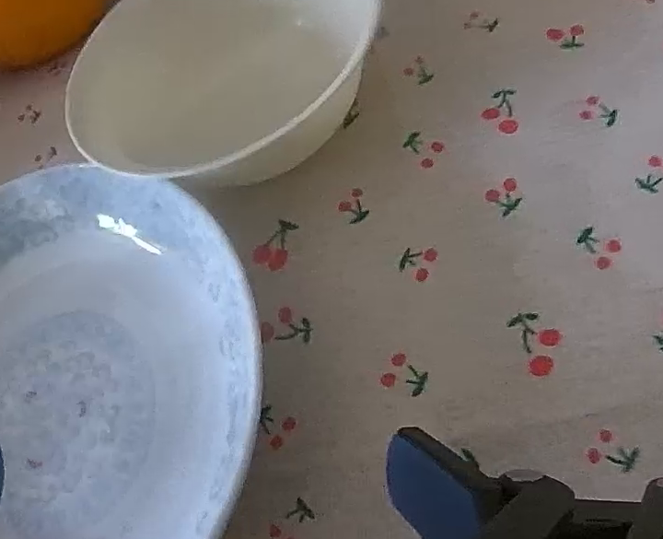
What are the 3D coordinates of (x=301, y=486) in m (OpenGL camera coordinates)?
(-0.007, -0.059, -0.182)

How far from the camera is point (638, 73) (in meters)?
0.209

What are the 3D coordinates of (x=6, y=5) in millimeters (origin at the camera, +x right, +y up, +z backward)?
(-145, 124, -275)

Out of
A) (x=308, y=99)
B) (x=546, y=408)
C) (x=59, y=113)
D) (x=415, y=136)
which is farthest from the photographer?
(x=59, y=113)

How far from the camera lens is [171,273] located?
0.211 m

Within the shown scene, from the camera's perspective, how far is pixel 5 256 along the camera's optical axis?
0.236 metres

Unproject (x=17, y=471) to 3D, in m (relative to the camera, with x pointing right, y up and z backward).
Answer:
(-0.101, -0.068, -0.203)

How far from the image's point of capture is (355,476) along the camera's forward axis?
179mm

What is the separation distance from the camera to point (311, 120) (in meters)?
0.193

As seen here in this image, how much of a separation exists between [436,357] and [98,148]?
0.417 feet

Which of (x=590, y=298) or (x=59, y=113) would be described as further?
(x=59, y=113)

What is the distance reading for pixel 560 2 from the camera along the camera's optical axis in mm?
234

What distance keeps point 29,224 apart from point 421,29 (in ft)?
0.533

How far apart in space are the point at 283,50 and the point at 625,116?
133 millimetres

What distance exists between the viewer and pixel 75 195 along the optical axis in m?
0.224

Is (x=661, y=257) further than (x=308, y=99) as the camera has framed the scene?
No

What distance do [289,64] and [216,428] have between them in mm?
146

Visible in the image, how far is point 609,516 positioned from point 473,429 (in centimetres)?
9.0

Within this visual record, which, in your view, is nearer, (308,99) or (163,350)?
(163,350)

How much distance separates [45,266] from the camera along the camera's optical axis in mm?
232

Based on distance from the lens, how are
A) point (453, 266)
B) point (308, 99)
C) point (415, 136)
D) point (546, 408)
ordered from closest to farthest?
1. point (546, 408)
2. point (453, 266)
3. point (415, 136)
4. point (308, 99)

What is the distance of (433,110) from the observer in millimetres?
229
